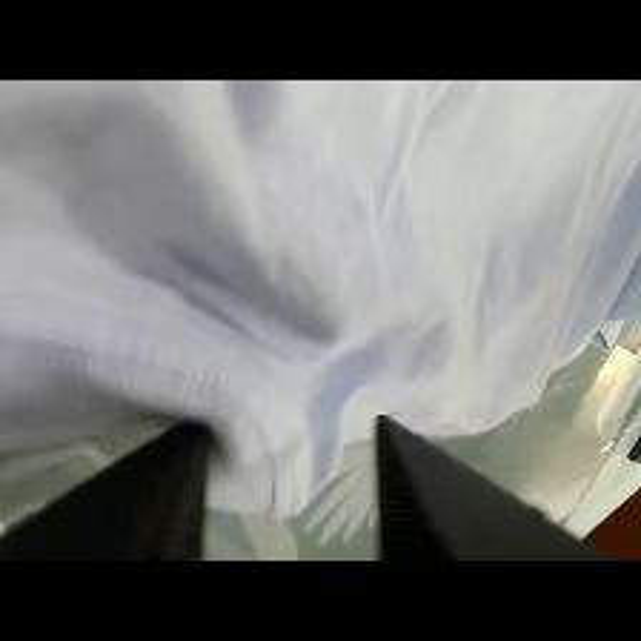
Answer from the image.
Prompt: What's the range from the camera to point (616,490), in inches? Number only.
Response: 24.2

